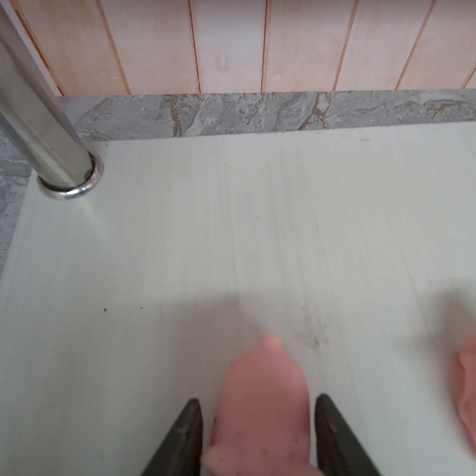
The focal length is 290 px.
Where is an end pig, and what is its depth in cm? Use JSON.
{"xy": [263, 419], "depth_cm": 8.3}
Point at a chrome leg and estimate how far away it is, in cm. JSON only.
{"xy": [31, 114], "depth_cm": 11.1}
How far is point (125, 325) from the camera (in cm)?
11.7
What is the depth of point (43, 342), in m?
0.11
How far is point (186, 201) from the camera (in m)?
0.14
